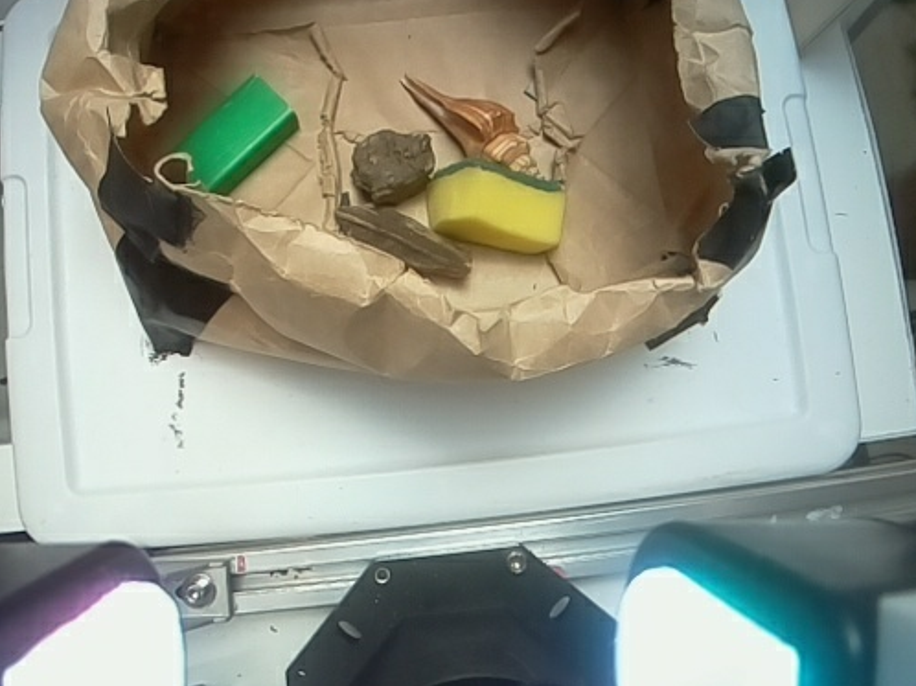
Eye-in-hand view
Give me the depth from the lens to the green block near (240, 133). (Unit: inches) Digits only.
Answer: 11.2
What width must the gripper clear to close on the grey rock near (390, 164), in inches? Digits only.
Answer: 1.5
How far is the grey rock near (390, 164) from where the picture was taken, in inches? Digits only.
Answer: 10.8
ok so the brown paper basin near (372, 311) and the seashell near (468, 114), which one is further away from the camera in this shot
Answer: seashell
